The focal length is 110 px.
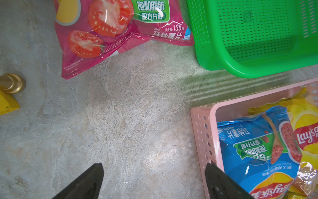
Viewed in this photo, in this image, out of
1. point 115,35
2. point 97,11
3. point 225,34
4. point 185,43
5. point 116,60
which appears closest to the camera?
point 97,11

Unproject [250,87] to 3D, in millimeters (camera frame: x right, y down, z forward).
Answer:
(237, -39, 277)

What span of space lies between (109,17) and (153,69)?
4.46 inches

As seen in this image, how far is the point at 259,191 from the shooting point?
18.8cm

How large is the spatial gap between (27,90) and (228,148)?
0.350m

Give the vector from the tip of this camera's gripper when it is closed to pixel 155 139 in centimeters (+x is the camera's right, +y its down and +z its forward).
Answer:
(0.2, 1.9, 13.4)

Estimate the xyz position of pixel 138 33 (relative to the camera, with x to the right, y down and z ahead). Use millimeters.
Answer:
(-25, -99, 168)

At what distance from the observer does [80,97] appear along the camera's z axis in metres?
0.201

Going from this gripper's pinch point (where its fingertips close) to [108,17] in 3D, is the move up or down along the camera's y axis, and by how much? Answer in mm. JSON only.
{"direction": "up", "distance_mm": 144}

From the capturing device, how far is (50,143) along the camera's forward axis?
193 mm

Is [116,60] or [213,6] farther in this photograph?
[116,60]

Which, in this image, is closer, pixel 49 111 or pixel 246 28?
pixel 49 111

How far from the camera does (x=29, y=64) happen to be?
186 millimetres

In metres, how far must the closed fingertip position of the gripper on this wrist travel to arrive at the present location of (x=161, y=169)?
0.157

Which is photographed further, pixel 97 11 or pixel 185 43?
pixel 185 43

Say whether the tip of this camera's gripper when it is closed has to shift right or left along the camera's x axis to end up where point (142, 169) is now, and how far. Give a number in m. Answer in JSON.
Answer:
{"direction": "left", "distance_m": 0.025}

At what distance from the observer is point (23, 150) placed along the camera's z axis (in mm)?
185

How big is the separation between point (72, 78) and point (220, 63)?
0.241 meters

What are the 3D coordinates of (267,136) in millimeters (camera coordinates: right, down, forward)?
(192, 51, 188)

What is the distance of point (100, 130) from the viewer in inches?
8.19

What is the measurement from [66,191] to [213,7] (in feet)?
0.715

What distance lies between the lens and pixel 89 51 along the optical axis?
5.86 inches

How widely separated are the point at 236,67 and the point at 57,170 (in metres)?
0.323

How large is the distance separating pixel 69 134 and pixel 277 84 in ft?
1.640

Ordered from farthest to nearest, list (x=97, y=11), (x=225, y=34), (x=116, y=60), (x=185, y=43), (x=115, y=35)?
(x=225, y=34)
(x=116, y=60)
(x=185, y=43)
(x=115, y=35)
(x=97, y=11)

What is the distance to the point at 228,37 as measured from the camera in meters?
0.262

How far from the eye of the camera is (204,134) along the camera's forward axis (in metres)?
0.197
